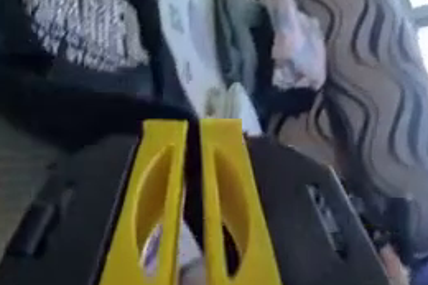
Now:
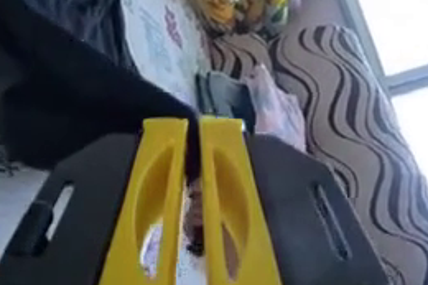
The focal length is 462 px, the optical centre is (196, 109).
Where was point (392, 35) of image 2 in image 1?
out of view
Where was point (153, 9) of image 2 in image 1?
out of view
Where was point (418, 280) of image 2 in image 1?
out of view
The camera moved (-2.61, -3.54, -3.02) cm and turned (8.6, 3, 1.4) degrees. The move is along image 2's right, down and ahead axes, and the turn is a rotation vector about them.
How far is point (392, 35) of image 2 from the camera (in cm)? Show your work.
Same point in image 1: out of view, so can't triangulate
Depth: about 225.6 cm
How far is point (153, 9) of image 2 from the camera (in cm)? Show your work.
Same point in image 1: out of view, so can't triangulate
Depth: about 124.8 cm
